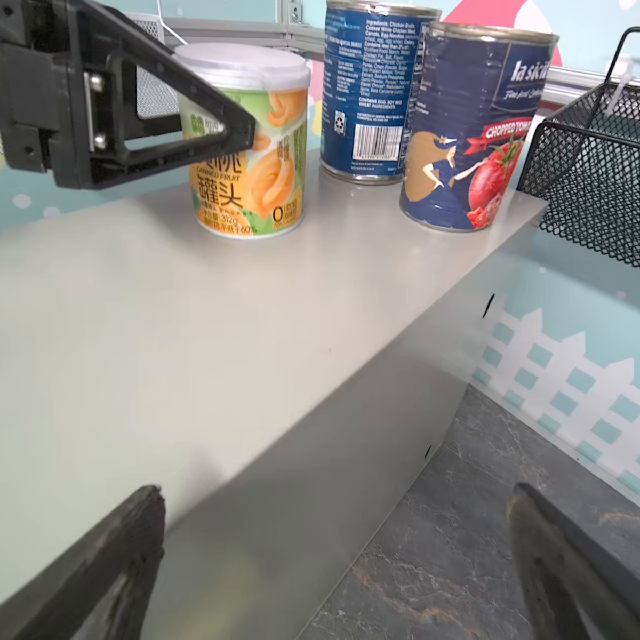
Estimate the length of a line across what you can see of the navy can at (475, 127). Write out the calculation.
Physical span ≈ 7.3 cm
Opposite edges: (411, 116), (525, 136)
Span in the image = sqrt((525 - 411)^2 + (136 - 116)^2) = 116 px
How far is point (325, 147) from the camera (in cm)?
30.6
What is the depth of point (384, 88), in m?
0.26
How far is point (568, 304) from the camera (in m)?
0.50
